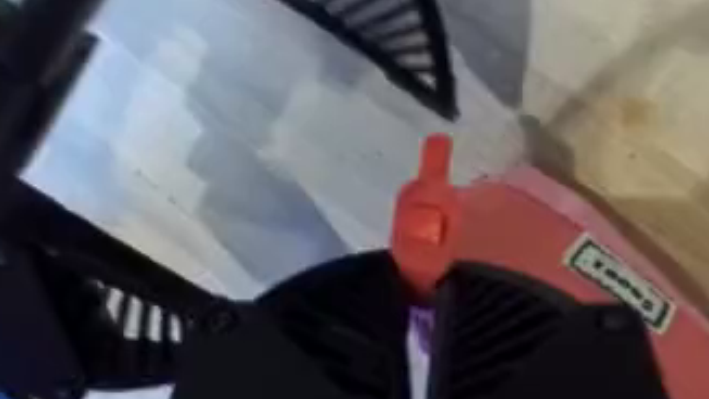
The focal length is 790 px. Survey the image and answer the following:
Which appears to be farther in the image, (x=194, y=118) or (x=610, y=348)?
(x=194, y=118)

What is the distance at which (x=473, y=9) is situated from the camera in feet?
0.96

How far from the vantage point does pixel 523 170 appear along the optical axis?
0.25 m

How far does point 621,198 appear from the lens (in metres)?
0.28

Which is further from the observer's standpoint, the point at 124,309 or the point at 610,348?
the point at 124,309

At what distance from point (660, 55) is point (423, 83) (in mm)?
87

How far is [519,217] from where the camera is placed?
0.24 m

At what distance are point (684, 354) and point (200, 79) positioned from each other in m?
0.23

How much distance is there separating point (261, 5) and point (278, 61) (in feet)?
0.08

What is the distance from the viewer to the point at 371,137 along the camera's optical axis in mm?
318

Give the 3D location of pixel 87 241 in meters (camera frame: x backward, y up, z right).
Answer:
(-0.242, -0.013, -0.079)

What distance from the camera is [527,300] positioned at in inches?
6.38

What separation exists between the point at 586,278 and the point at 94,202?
0.817 feet

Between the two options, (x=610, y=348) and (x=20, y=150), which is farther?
(x=20, y=150)

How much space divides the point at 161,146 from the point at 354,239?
102 millimetres

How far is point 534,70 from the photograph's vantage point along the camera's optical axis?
0.28 m

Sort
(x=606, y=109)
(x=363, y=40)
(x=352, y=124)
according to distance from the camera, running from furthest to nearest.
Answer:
(x=352, y=124)
(x=606, y=109)
(x=363, y=40)

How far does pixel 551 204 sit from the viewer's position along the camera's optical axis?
240mm

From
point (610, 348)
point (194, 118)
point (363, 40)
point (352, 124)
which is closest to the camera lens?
point (610, 348)

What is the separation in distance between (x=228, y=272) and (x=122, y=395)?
9.6 centimetres

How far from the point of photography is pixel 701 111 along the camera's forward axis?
263mm

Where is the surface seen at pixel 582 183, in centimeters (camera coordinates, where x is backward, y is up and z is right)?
(-28.4, 0.6, 8.3)

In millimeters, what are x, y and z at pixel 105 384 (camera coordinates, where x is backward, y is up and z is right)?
(-249, -57, -76)
